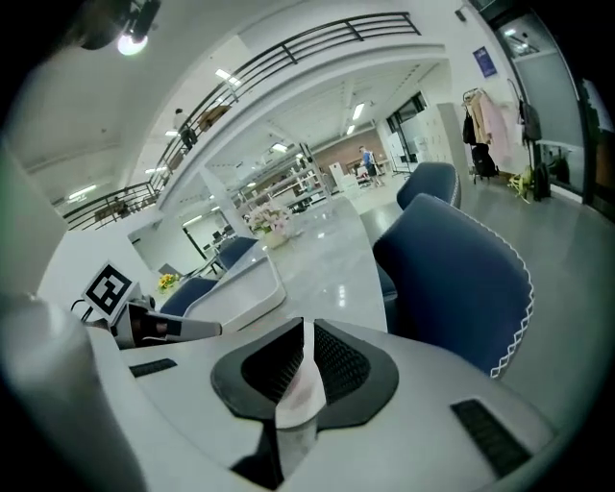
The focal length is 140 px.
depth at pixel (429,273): 21 centimetres.
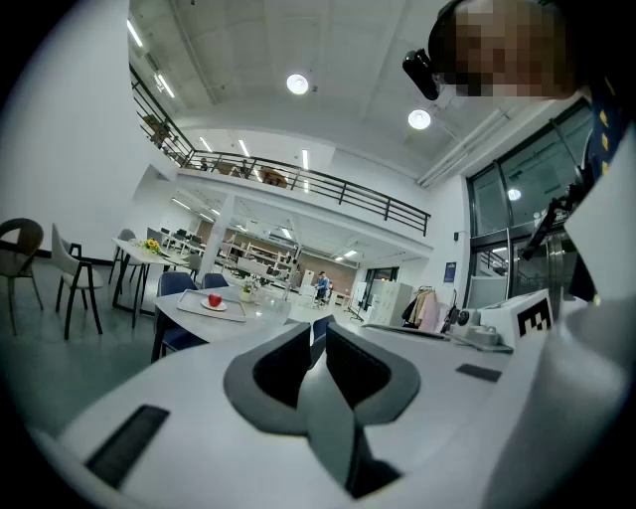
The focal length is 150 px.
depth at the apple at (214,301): 74 centimetres.
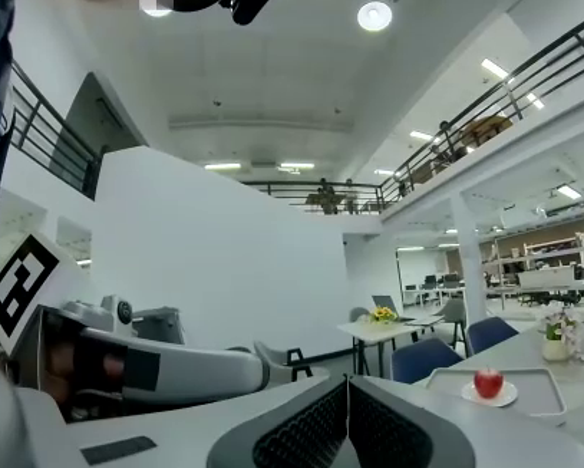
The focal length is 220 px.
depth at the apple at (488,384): 30 centimetres.
